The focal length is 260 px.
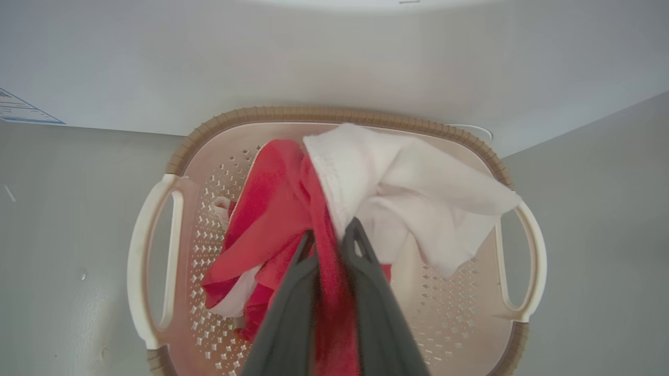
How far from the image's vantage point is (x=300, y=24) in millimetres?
158

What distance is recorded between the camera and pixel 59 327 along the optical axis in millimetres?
282

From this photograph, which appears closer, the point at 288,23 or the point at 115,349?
the point at 288,23

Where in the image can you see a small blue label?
(21,107)

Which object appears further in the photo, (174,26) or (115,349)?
(115,349)

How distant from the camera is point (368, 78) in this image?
0.694ft

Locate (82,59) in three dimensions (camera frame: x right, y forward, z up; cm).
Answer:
(-19.5, 18.0, 11.1)

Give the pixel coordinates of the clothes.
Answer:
[271, 209]

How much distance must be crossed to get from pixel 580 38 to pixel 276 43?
211mm

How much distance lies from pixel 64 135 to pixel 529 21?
1.661 feet

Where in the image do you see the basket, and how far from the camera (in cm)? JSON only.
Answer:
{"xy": [339, 114], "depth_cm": 25.0}

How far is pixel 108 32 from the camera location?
0.518 ft

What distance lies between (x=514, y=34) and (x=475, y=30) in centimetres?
2.9

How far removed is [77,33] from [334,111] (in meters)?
0.20

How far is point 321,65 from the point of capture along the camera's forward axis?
196 millimetres

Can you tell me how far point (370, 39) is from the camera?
0.17m

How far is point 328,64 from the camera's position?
0.20m

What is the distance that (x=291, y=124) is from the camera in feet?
0.79

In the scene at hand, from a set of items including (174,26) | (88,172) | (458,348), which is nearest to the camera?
(174,26)

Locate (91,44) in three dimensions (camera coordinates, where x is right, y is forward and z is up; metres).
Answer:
(-0.174, 0.167, 0.113)
